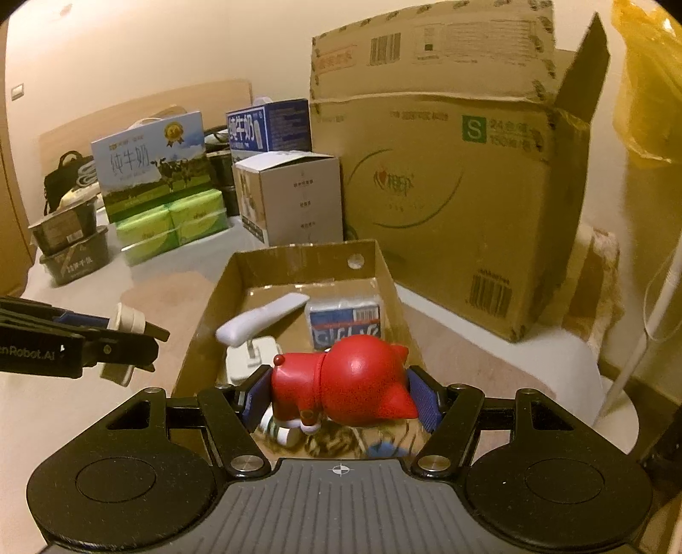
Question: What's the z-distance of the spot at (281, 321) from the camera? Use a full sentence.
Answer: The distance between the lens and the spot at (281, 321) is 40.7 cm.

Question: How much more remote from the camera is the spot at (405, 283) than the spot at (394, 441)? Use a full sentence.
Answer: The depth of the spot at (405, 283) minus the depth of the spot at (394, 441) comes out to 20.3 cm.

Question: Using depth, how far is the spot at (365, 405) from the spot at (294, 261)? Use a full sentence.
Answer: Measured in 3D, the distance from the spot at (365, 405) to the spot at (294, 261) is 36.4 cm.

Question: Relative to the spot at (413, 227), how far back does the spot at (203, 196) sit? Use a full sentence.
Answer: Depth-wise, the spot at (203, 196) exceeds the spot at (413, 227) by 25.6 cm.

